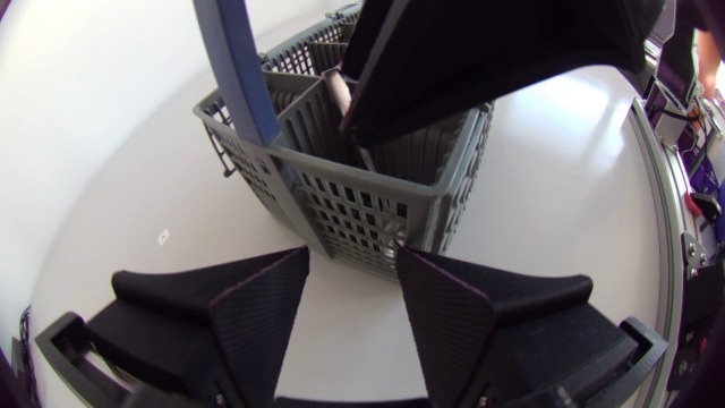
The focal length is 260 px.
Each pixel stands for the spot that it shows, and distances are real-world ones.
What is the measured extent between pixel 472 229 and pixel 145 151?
1.642 ft

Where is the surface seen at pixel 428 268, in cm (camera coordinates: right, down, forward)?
(2.3, 2.5, 7.1)

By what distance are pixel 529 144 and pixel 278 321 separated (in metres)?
0.278

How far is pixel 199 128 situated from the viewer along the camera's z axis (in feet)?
1.122

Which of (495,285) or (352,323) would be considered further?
(352,323)

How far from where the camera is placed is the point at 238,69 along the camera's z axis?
71 millimetres

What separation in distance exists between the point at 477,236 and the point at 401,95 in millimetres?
155

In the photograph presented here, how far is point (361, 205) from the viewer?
107mm

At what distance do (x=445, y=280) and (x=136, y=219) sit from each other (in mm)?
362

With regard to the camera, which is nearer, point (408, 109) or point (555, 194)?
point (408, 109)

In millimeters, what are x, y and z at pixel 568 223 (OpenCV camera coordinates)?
(190, 34, 165)

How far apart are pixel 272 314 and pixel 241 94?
7.0cm

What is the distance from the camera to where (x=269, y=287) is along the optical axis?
6.2 centimetres

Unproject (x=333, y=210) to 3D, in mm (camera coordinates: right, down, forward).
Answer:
(-9, 12, 124)

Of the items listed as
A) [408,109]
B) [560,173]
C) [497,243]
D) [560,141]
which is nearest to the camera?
[408,109]

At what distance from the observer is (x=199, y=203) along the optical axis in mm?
245

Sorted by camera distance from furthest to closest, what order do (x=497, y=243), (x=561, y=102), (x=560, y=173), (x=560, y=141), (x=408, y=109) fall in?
(x=561, y=102) > (x=560, y=141) > (x=560, y=173) > (x=497, y=243) > (x=408, y=109)

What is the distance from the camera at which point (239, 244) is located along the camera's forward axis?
0.207 metres

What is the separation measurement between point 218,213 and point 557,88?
0.490 meters

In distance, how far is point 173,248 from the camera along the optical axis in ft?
0.698

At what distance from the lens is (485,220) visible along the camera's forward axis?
18.5 cm

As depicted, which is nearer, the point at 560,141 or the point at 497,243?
the point at 497,243

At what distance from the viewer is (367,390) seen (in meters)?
0.124
